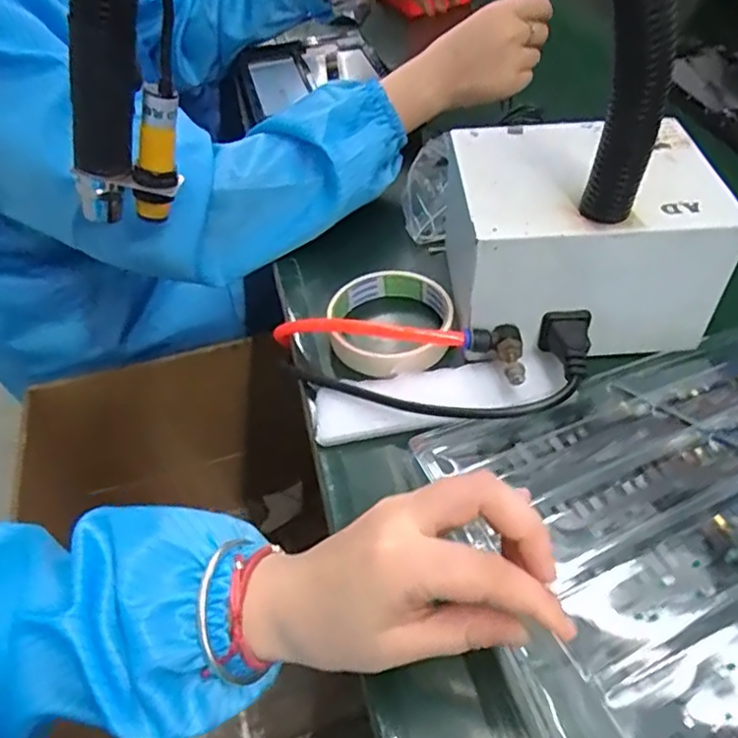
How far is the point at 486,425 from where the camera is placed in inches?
14.52

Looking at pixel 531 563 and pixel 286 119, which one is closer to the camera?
pixel 531 563

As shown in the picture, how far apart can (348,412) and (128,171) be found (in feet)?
0.594

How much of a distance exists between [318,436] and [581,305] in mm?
179

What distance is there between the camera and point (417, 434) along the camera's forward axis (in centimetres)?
37.8

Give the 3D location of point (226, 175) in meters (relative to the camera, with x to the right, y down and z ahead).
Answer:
(-0.112, -0.152, 0.491)

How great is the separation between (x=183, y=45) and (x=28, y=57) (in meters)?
0.392

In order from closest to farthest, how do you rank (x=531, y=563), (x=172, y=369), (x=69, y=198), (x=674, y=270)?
(x=531, y=563), (x=674, y=270), (x=69, y=198), (x=172, y=369)

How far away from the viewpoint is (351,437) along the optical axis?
381mm

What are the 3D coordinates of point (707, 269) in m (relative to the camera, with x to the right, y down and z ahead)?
(0.198, -0.058, 0.360)

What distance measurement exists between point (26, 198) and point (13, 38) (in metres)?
0.131

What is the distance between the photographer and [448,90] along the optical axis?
51.5 centimetres

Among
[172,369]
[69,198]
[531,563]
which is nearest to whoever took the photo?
[531,563]

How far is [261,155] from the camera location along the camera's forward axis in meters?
0.494

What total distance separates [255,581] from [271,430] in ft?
1.707

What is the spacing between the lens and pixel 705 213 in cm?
34.8

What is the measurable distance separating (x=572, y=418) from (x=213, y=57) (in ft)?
2.117

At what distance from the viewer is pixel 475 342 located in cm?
38.6

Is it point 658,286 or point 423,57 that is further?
point 423,57

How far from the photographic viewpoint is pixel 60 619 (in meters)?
0.264

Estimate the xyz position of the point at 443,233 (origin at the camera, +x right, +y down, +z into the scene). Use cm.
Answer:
(6.1, -11.0, 50.8)

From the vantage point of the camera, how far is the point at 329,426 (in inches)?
15.08

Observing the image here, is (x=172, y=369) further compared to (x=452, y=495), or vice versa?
(x=172, y=369)
